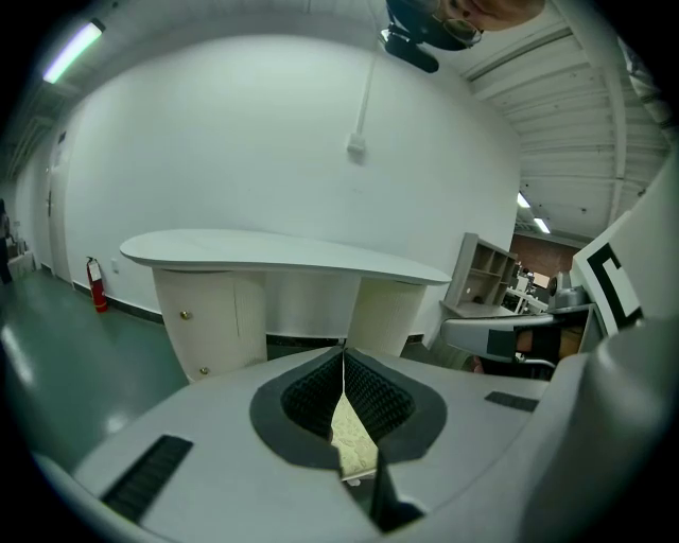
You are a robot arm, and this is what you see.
**Question:** If you measured straight from the surface at <471, 208> to the spot @ <277, 256> with a ruler, what would you get? Measure in mm. Number only.
**Answer:** 1431

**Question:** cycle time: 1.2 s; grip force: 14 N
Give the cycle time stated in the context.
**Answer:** 1.2 s

**Question:** depth from camera for the spot @ <277, 256>
Measure in mm. Number only.
**Answer:** 373

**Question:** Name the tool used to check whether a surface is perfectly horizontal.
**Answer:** A spirit level

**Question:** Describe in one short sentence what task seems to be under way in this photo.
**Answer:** A gripper with its dark jaws nearly closed seems to be holding or reaching for something pale yellow near a white table.

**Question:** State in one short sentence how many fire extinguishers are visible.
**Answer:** There is one fire extinguisher visible.

**Question:** Quick check: how far is the surface at <379, 314> from the surface at <344, 338>? Measure in mm. Number only.
**Answer:** 618

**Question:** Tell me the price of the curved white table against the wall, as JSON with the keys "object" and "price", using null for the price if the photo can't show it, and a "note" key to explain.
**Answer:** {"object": "curved white table", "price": null, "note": "The price can't be told from the photo."}

